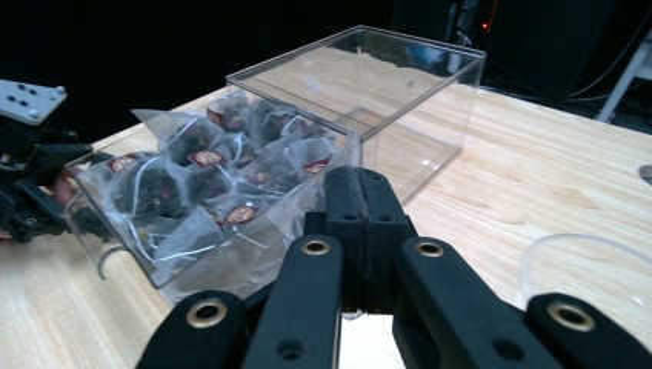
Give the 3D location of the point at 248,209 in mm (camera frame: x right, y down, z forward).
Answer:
(-47, 16, 206)

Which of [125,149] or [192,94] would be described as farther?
[192,94]

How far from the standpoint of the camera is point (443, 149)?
1.106 ft

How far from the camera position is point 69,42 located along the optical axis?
0.863 m

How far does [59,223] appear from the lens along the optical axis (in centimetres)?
26.4

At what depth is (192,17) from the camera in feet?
3.480

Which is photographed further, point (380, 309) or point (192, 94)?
point (192, 94)

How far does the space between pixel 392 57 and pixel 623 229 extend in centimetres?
27.5

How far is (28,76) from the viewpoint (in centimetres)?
83.6

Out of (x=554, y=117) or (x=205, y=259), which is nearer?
(x=205, y=259)

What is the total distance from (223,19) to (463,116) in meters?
1.055

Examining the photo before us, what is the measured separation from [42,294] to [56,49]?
0.864m

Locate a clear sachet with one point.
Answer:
[254, 231]

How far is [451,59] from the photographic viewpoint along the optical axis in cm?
33.2

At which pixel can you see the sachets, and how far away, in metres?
[192,185], 0.219 metres

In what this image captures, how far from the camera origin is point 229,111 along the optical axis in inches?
10.39

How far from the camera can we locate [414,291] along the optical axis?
0.219ft

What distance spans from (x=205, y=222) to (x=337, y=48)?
27.1cm

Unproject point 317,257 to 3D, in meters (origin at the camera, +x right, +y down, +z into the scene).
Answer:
(-0.002, 0.016, 0.071)
